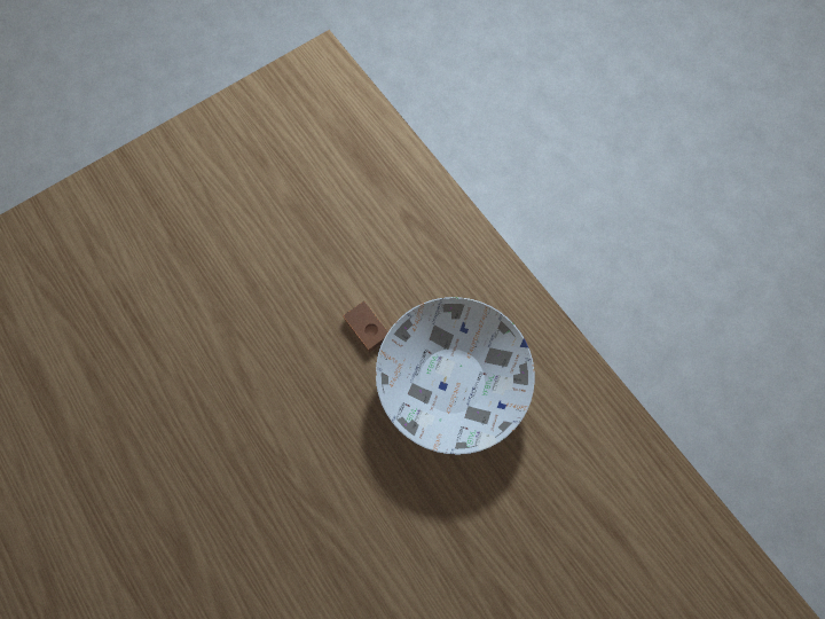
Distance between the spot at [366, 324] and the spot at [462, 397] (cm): 17.8
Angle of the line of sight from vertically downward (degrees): 17
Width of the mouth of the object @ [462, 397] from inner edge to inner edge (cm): 21.5
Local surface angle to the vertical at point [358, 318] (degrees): 90
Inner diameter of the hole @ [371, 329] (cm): 2.0
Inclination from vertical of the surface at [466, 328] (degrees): 45
